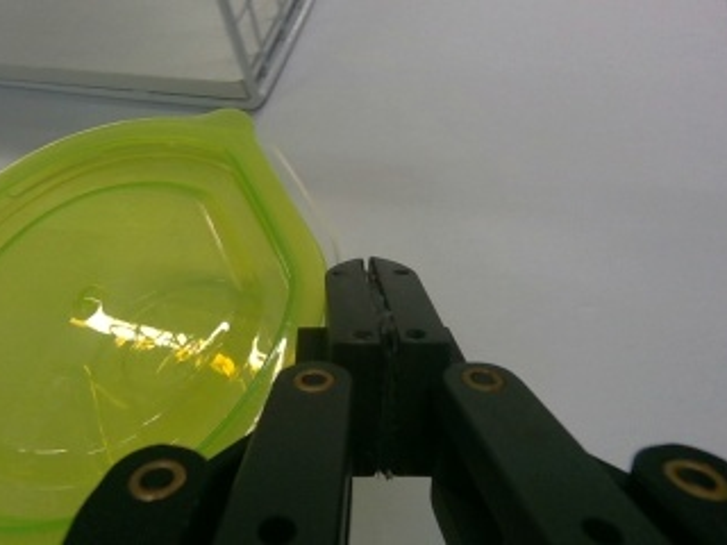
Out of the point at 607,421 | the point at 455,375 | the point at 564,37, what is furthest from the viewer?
the point at 564,37

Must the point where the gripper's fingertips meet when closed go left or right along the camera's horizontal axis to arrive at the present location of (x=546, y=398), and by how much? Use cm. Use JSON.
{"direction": "right", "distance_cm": 5.3}

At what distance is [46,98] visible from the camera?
232mm

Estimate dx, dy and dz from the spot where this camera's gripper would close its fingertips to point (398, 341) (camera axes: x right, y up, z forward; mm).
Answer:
(6, -5, -33)

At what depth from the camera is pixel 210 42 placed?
219 mm

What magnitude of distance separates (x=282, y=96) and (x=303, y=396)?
0.179m

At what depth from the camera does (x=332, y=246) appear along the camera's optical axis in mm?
178

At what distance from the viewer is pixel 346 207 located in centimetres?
18.6

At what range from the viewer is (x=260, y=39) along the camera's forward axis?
0.214 meters

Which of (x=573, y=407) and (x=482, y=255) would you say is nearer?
(x=573, y=407)

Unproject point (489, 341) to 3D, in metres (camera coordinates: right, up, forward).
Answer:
(0.039, -0.022, 0.157)

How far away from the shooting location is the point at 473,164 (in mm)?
190

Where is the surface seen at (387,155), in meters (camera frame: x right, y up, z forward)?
(0.009, 0.046, 0.196)

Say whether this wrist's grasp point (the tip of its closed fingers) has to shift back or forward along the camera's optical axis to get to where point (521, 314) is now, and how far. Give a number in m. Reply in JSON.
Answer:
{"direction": "forward", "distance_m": 0.048}

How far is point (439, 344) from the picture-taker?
3.11 inches

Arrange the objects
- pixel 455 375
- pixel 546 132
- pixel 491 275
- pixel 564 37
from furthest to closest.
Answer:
1. pixel 564 37
2. pixel 546 132
3. pixel 491 275
4. pixel 455 375

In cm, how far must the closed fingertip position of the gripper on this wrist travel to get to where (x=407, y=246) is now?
6.7

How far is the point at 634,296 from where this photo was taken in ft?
0.523

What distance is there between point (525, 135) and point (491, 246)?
52 millimetres

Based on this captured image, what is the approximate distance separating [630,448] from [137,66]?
0.776 ft

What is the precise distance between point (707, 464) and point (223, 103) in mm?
207

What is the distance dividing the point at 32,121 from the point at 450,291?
0.213m

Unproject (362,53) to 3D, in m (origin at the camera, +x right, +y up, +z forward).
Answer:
(-0.001, 0.100, 0.225)

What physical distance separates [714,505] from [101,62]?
25.8 centimetres

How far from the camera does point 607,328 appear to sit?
0.156 m

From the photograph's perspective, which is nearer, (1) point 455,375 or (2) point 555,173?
(1) point 455,375

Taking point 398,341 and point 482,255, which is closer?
point 398,341
